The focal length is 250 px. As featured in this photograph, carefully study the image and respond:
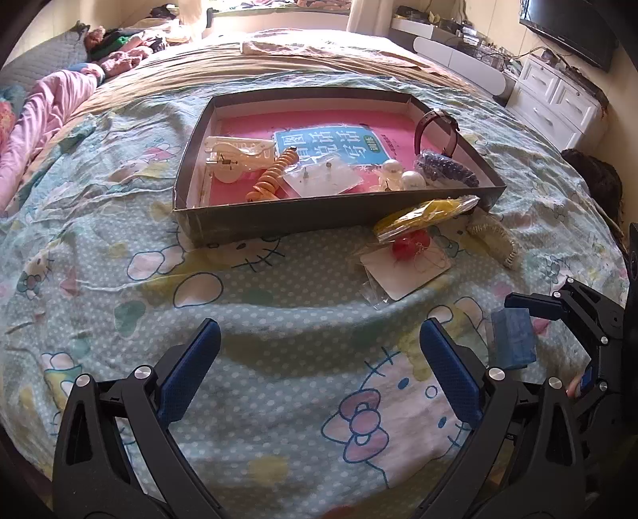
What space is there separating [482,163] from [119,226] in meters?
0.381

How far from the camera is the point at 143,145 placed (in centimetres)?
25.2

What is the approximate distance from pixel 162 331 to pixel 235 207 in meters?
0.090

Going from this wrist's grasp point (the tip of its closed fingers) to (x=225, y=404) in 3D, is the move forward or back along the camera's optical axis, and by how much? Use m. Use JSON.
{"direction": "back", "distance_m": 0.024}

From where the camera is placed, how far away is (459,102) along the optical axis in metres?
0.423

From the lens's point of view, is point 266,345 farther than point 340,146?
No

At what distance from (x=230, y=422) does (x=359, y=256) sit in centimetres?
13.8

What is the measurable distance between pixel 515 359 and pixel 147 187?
1.116 ft

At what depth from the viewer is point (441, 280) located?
162mm

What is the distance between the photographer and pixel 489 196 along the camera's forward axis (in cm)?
19.7

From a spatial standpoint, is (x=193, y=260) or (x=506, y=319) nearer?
(x=506, y=319)

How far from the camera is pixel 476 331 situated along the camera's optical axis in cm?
14.1

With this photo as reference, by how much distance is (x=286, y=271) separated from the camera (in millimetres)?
166

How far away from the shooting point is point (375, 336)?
136 mm

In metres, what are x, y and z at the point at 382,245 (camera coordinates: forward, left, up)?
(0.169, -0.045, 0.007)

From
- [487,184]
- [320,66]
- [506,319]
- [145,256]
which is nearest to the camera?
[506,319]

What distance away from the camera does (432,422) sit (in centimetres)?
10.5

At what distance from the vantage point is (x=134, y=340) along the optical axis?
0.383 ft

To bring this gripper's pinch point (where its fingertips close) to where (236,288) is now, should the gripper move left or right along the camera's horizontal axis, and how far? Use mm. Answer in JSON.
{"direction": "left", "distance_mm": 53}

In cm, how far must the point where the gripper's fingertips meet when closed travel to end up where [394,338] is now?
4.9

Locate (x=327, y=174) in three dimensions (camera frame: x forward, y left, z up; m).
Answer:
(0.206, -0.007, 0.070)

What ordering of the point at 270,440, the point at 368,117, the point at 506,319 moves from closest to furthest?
the point at 270,440, the point at 506,319, the point at 368,117

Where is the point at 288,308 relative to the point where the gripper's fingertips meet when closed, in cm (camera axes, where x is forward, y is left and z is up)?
(1.1, 1.7, 0.3)

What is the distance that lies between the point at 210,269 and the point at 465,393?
0.160m

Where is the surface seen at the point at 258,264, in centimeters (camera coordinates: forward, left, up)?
(16.7, 4.2, -0.7)

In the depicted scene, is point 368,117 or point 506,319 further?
point 368,117

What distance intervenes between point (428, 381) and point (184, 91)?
0.598 meters
